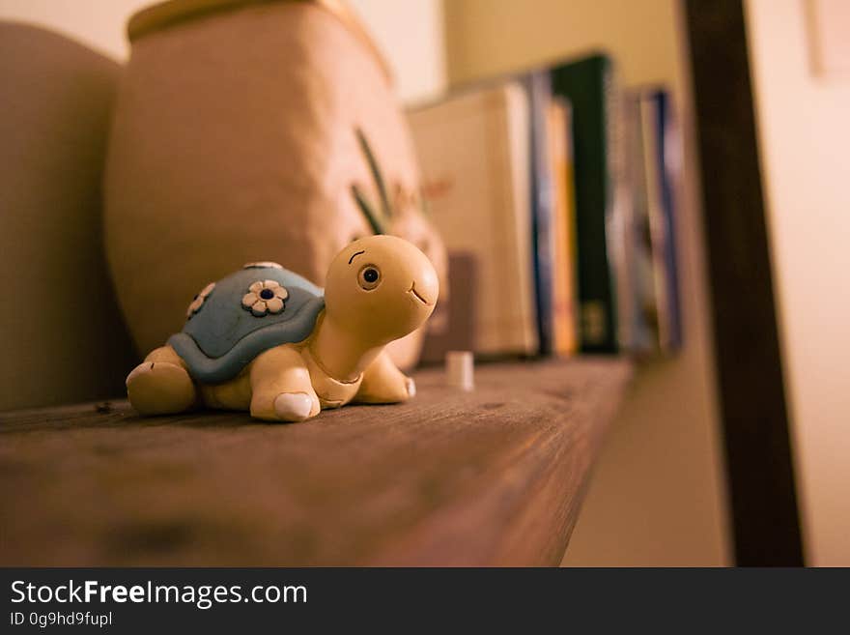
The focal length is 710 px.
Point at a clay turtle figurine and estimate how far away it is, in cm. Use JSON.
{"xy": [295, 337], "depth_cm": 23.7}
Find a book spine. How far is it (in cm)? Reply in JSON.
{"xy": [542, 209], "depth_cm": 51.3}
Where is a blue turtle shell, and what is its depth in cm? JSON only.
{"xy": [240, 326], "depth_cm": 23.9}
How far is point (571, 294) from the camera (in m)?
0.549
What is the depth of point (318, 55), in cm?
31.6
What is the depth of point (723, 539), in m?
0.633
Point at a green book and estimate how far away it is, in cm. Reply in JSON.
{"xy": [594, 193], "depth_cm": 55.3}
